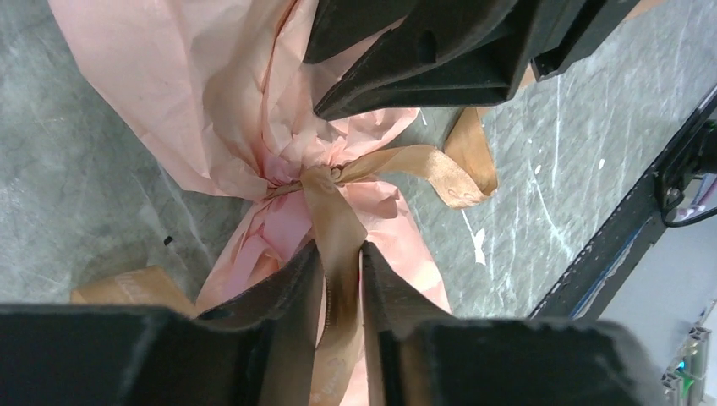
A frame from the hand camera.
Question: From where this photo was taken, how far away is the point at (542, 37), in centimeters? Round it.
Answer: 9 cm

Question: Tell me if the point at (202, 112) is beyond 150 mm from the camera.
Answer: No

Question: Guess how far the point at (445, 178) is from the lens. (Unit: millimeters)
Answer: 215 mm

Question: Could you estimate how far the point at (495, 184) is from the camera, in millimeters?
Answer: 236 mm

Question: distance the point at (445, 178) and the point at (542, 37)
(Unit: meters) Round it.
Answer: 0.12 m

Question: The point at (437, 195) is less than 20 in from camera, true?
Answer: Yes

